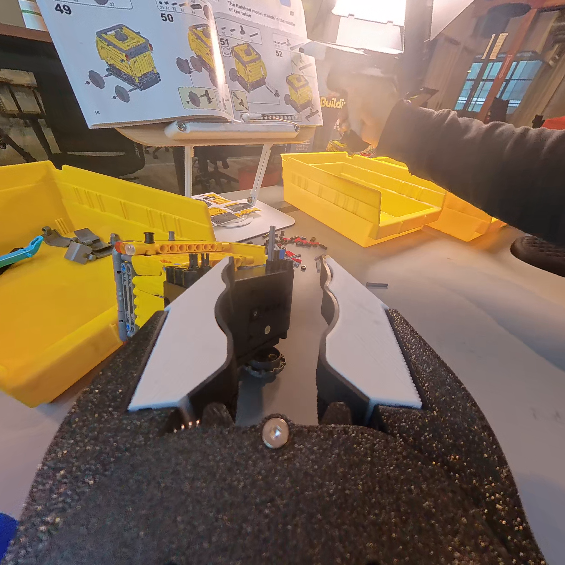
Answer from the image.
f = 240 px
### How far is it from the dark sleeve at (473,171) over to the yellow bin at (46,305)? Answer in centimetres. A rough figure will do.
54

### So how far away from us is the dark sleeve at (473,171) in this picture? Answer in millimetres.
310

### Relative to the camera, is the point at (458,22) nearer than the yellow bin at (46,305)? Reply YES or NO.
NO

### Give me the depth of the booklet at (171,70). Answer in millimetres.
273

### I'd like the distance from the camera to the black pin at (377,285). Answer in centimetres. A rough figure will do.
34

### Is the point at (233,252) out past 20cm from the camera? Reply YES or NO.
YES

